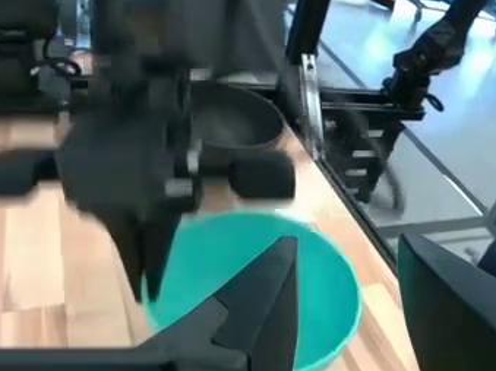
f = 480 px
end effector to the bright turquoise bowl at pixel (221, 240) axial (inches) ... 10.1
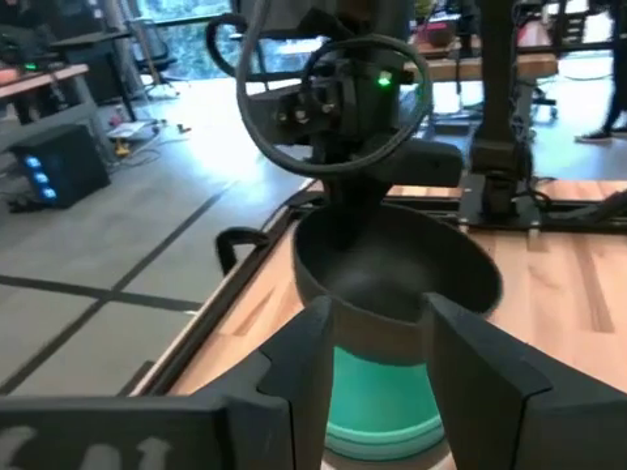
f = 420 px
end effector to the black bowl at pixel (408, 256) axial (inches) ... 9.1
